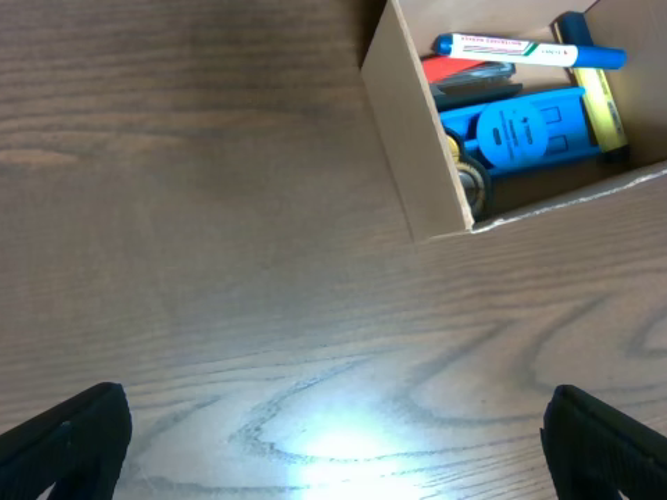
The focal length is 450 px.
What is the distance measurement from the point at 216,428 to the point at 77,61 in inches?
10.75

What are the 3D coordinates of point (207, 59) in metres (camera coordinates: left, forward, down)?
(0.090, 0.323, -0.137)

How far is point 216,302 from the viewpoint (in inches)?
12.39

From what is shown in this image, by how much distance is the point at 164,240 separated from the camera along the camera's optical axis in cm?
31.3

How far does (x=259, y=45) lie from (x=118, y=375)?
9.97 inches

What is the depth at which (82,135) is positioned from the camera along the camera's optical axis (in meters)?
0.310

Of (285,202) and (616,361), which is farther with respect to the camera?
(616,361)

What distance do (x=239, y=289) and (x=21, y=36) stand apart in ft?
0.758

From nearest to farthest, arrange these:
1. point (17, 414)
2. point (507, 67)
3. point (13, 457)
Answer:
point (13, 457)
point (17, 414)
point (507, 67)

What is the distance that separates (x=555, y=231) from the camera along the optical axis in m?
0.348

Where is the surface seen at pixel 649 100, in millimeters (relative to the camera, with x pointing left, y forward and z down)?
(-217, 307, -103)

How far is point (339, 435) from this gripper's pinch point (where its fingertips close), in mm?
245

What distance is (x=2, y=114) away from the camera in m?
0.305

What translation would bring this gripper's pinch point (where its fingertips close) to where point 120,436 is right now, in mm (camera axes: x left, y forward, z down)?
(45, 1, 6)

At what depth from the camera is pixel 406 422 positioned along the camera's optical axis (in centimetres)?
32.6

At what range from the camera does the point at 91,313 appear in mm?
304

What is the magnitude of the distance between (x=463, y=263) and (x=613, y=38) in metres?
0.191

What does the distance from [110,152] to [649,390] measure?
1.451ft

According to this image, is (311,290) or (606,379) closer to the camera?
(311,290)

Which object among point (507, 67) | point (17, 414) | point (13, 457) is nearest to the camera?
point (13, 457)

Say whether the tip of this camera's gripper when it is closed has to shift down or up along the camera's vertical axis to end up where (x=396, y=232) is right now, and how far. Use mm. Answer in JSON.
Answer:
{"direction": "up", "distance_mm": 47}

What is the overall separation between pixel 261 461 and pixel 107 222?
197mm

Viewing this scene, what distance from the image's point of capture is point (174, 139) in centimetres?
31.7

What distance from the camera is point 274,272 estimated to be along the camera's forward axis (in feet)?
1.051

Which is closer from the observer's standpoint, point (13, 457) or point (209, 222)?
point (13, 457)

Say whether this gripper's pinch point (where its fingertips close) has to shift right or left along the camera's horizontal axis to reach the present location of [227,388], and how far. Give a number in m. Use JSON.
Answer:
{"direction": "left", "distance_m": 0.073}

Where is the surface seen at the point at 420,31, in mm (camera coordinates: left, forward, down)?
(-58, 299, -145)
